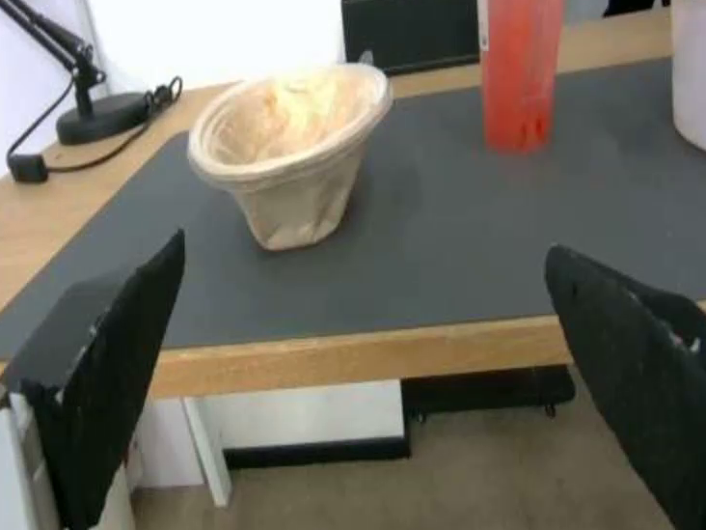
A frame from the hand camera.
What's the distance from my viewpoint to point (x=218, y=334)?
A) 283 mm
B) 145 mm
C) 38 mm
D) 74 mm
A)
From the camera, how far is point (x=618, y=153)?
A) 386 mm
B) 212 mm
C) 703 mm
A)
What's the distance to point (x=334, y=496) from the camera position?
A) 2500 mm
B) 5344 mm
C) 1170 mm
C)
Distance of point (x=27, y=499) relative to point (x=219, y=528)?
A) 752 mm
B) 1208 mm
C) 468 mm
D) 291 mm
B)
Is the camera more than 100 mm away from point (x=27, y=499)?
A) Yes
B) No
B)
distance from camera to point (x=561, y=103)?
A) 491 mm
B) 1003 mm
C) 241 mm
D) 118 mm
A)
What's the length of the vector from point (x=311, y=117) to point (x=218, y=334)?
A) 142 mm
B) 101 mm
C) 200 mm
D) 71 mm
C)
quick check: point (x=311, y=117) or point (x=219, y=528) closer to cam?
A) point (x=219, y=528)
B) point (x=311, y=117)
B)
